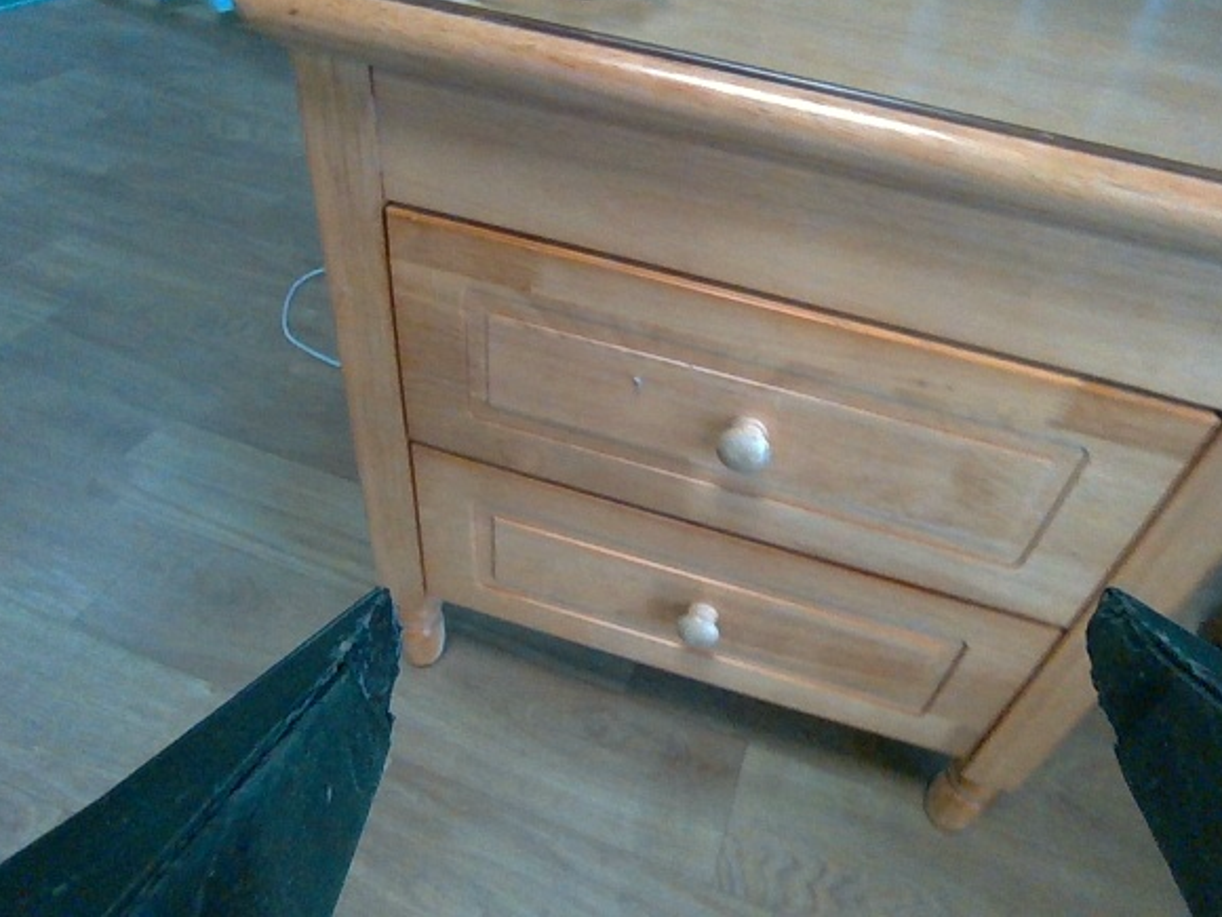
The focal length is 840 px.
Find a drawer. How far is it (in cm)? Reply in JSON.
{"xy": [877, 654], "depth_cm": 48.6}
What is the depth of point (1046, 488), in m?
0.379
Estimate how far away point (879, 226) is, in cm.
32.3
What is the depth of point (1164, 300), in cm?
31.2
